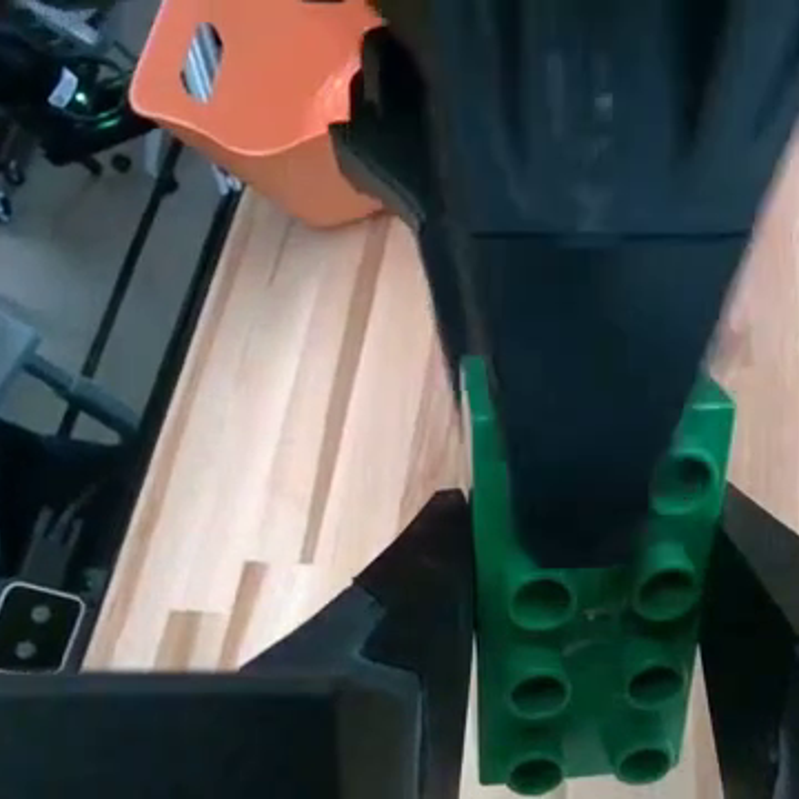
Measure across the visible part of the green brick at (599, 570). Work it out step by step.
Actual size ≈ 2.7 cm
Opposite edges: (476, 576), (707, 565)
Size in pixels = √((707 − 476)² + (576 − 565)²) = 231 px
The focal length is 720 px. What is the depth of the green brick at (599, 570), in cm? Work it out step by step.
Depth = focal length × actual size ÷ size in pixels = 720 × 2.7 ÷ 231 = 8.4 cm
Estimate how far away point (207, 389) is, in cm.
43.9
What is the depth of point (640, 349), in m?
0.075
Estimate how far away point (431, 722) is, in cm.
7.5
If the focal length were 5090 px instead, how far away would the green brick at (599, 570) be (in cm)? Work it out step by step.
Depth = focal length × actual size ÷ size in pixels = 5090 × 2.7 ÷ 231 = 59.5 cm
